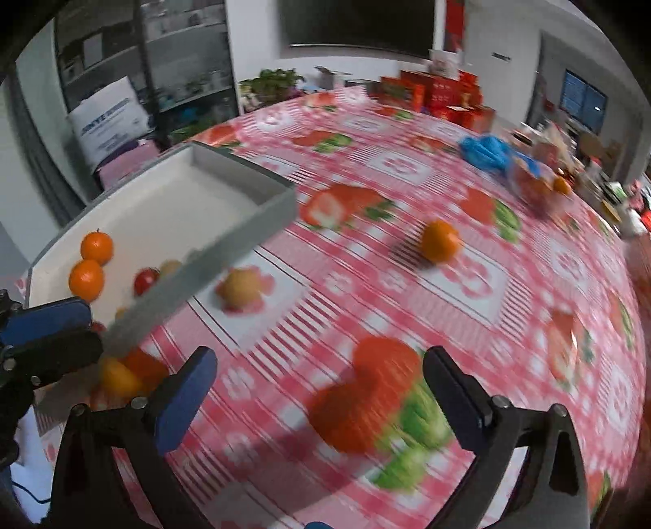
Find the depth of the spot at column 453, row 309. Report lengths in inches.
6.3 in
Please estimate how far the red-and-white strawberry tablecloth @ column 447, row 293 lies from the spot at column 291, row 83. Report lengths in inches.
69.6 in
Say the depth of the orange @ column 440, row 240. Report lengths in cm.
16.6 cm
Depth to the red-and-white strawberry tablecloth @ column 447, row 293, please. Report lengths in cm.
16.8 cm
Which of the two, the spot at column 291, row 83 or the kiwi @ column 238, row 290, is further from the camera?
the spot at column 291, row 83
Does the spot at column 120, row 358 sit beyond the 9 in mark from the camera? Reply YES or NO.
NO
